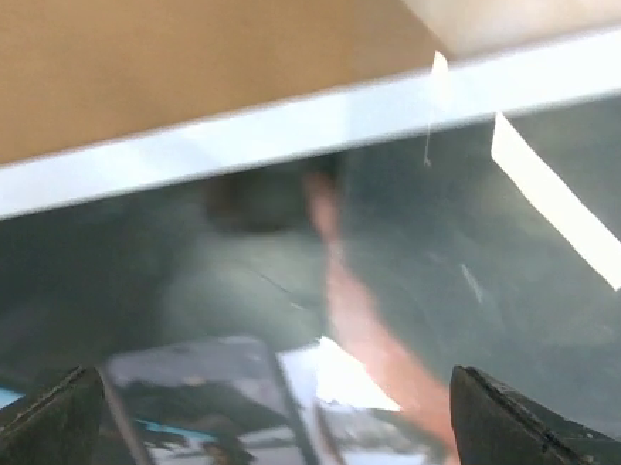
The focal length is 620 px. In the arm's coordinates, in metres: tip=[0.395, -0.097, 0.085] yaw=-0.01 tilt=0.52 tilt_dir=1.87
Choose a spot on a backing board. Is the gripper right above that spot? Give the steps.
Backing board: at (88, 53)
Spot straight below the gripper: (305, 283)
Gap right in the image ~ -0.068 m
Gap up in the image ~ 0.072 m
Image right, in the arm's axes = (cos(yaw), sin(yaw)) = (cos(-0.01), sin(-0.01)) = (1.000, -0.010)
Image up, in the arm's axes = (-sin(yaw), cos(yaw)) = (0.010, 1.000)
Move = gap right * image right + gap up * image up = -0.068 * (1.000, -0.010) + 0.072 * (0.010, 1.000) = (-0.067, 0.073) m
Goal = tip + move = (0.395, -0.097) + (-0.067, 0.073) = (0.328, -0.024) m
Distance to move = sqrt((-0.067)**2 + 0.073**2) = 0.099 m
Lined up (within 0.02 m)? 0.099 >= 0.02, so no
